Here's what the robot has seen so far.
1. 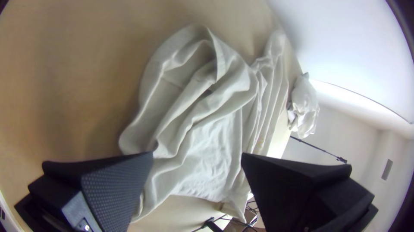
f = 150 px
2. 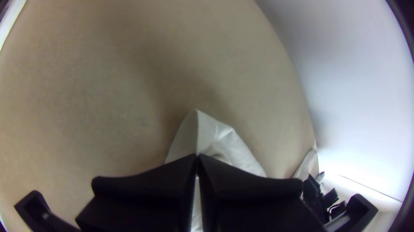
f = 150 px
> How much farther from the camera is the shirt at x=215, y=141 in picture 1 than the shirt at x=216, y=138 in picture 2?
16 cm
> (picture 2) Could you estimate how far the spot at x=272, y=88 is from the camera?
roughly 18 cm
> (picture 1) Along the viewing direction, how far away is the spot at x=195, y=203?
roughly 35 cm
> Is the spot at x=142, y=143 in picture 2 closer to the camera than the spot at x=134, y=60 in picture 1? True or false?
true
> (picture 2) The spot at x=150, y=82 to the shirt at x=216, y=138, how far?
roughly 8 cm
